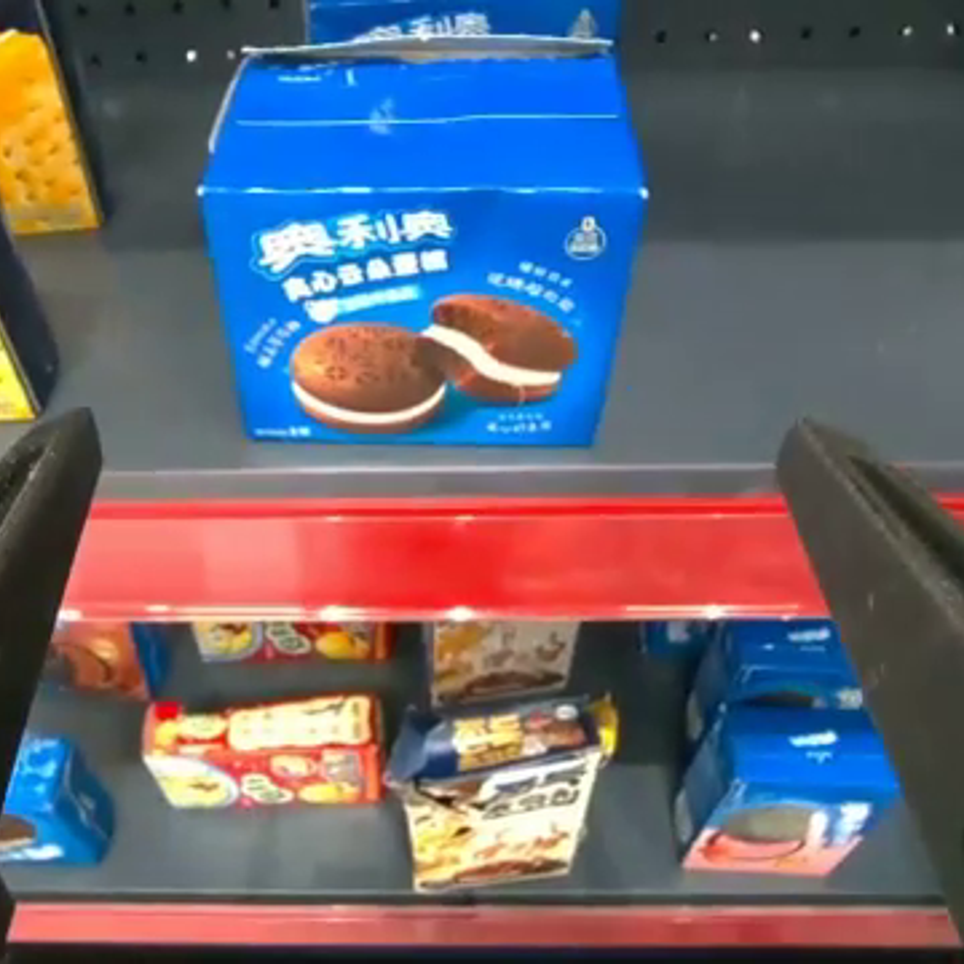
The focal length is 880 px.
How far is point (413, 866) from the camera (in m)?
0.605
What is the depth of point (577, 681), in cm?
68.1
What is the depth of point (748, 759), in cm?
51.4
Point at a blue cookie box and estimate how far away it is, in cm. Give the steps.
Pixel: (419, 183)
Endpoints: (210, 243), (638, 243)
Span in the image = 638 − 210 = 428 px
True span ≈ 11.4 cm
Depth = focal length × true span ÷ span in the image = 880 × 11.4 ÷ 428 = 23.4 cm
